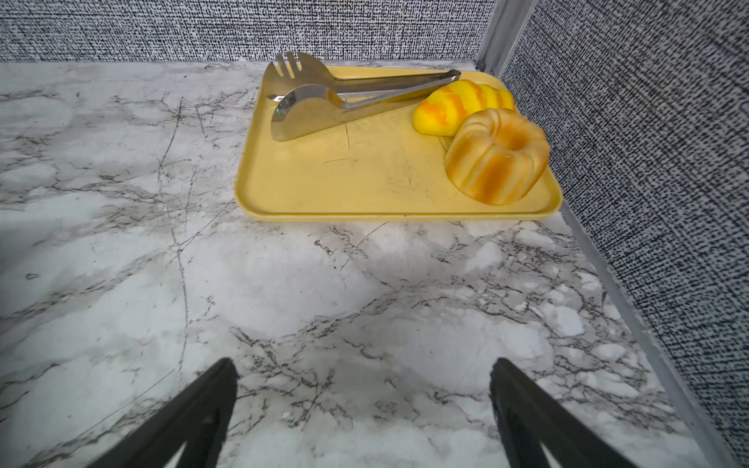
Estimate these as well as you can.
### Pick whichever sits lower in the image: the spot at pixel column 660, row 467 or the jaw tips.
the spot at pixel column 660, row 467

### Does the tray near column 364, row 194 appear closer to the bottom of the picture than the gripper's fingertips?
no

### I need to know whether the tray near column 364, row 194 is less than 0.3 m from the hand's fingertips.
yes

